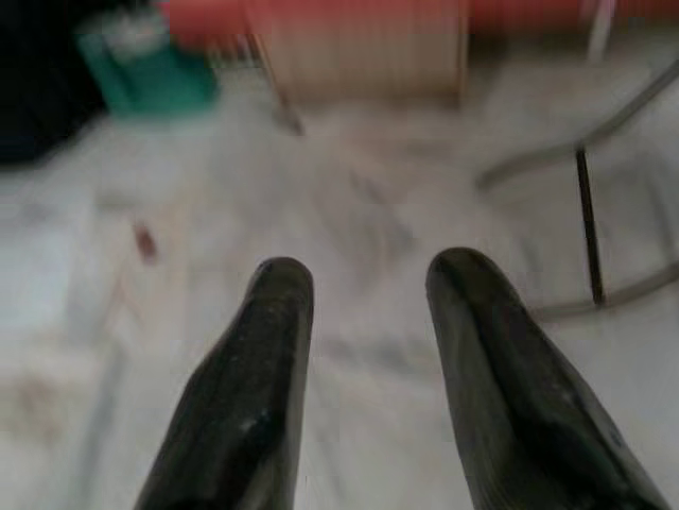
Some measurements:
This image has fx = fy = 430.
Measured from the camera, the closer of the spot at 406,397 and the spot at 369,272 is the spot at 406,397.
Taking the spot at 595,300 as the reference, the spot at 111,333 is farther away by 10.0 inches.
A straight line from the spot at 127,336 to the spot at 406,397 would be 25.0 inches long.
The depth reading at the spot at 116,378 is 35.8 inches.
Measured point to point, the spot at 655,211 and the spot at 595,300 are 13.3 inches apart.
